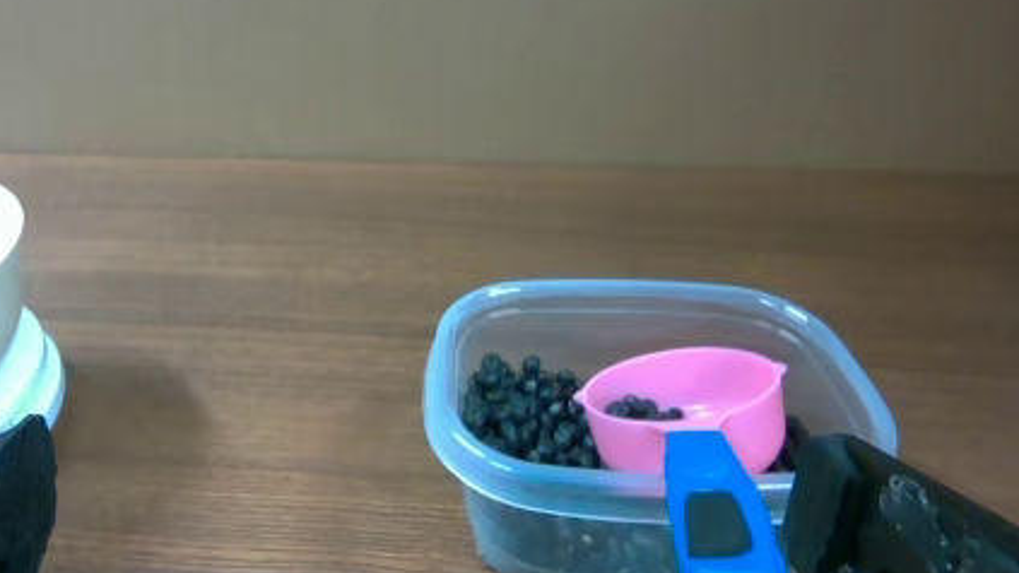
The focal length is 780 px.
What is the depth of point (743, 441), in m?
0.261
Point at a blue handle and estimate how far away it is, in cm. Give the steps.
Position in the image: (719, 514)
Endpoints: (673, 529), (766, 511)
Apparent size = √((766 − 673)² + (529 − 511)²) = 95 px
True size ≈ 2.5 cm
Distance from the camera = focal length × true size / apparent size = 780 × 2.5 / 95 = 20.5 cm
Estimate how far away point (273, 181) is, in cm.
60.1
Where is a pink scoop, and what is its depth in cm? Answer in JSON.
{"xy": [714, 381], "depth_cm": 32.1}
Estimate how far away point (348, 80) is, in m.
0.614
